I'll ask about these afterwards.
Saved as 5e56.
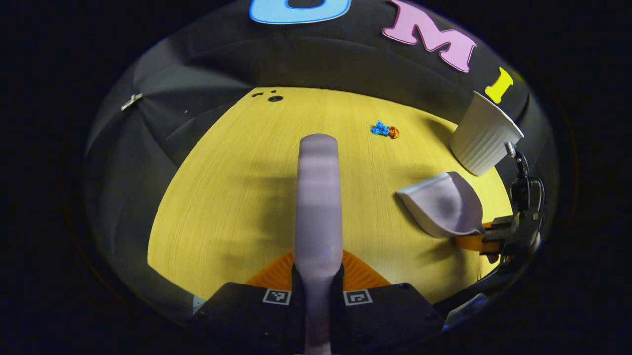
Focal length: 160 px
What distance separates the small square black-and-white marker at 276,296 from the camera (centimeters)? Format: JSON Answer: {"answer_cm": 5.9}
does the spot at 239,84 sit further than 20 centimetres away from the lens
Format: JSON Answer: {"answer": true}
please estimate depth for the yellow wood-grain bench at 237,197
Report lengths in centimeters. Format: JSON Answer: {"answer_cm": 24.7}
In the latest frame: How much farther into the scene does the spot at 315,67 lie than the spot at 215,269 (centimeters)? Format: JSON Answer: {"answer_cm": 24.6}
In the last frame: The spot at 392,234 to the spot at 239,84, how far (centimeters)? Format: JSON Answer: {"answer_cm": 75.2}
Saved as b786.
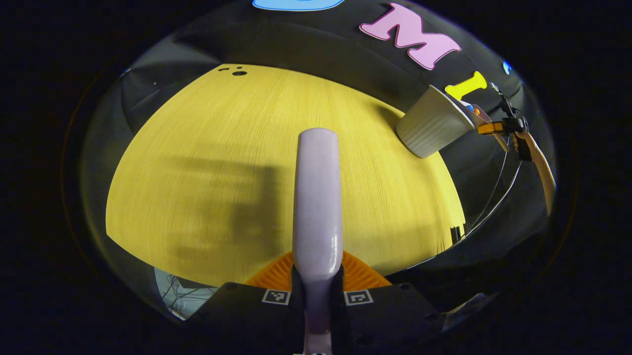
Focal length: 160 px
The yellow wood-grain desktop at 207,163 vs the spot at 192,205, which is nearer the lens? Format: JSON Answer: {"answer": "spot at 192,205"}
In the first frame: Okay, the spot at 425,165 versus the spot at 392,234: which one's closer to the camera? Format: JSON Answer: {"answer": "spot at 392,234"}
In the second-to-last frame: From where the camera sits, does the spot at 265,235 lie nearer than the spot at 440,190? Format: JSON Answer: {"answer": true}
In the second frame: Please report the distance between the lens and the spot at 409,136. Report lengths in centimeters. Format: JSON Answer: {"answer_cm": 40.0}
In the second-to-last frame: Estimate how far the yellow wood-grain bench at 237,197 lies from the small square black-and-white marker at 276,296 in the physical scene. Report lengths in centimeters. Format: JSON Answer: {"answer_cm": 22.3}
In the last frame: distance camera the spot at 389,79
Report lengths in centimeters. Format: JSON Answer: {"answer_cm": 44.0}
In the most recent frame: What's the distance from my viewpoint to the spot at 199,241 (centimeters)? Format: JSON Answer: {"answer_cm": 14.6}
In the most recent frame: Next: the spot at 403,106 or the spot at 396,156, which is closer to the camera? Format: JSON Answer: {"answer": "spot at 396,156"}
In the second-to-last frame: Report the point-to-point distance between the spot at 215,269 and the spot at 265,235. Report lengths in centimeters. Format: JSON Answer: {"answer_cm": 10.9}
